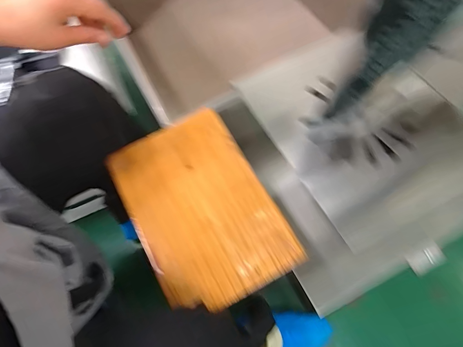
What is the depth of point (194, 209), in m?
0.46
